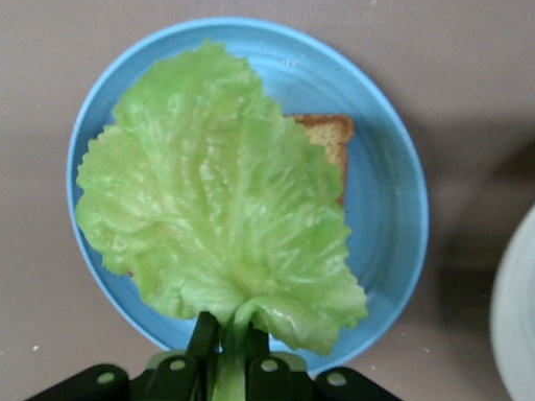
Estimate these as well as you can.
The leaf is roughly 12.3 centimeters across.
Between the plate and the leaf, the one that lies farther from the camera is the plate.
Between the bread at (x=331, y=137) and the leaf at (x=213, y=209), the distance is 7.8 centimeters.
